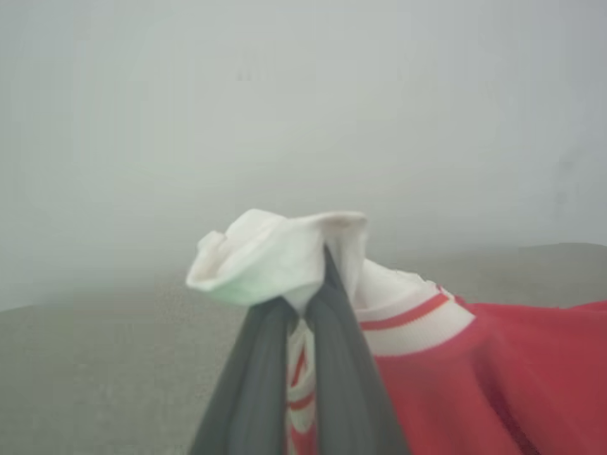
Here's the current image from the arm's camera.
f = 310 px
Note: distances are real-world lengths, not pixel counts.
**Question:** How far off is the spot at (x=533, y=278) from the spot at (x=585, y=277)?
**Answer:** 9.7 cm

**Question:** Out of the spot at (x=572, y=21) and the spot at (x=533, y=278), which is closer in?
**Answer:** The spot at (x=533, y=278)

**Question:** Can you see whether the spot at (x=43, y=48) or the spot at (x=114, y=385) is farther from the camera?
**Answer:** The spot at (x=43, y=48)

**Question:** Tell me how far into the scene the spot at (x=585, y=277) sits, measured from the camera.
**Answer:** 44.4 cm

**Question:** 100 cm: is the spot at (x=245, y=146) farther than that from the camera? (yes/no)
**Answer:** No

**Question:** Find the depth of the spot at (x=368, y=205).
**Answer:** 60.3 cm

